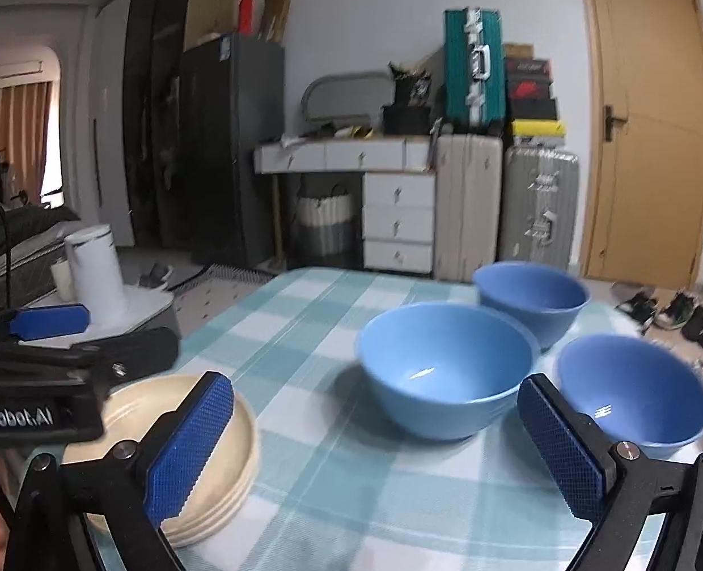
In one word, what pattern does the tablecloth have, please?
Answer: Checkered
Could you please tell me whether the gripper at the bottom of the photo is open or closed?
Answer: It is open.
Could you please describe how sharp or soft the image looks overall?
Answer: The image looks slightly soft, but the main objects are still easy to make out.
Judging by depth only, is the table at [360, 540] nearer to the viewer than the large bowl at [448, 370]?
Answer: Yes
Distance, the spot at pixel [499, 55] to the large bowl at [448, 370]? Report lengths in cm. A rough figure will do.
Answer: About 149 cm
How far is the spot at pixel [238, 439] located from the table at [360, 540]? Report lengths in cm. A rough figure will do.
Answer: About 14 cm
How far off is the spot at pixel [499, 55] from whoever took this picture? Report lengths in cm. A rough figure will do.
Answer: About 120 cm
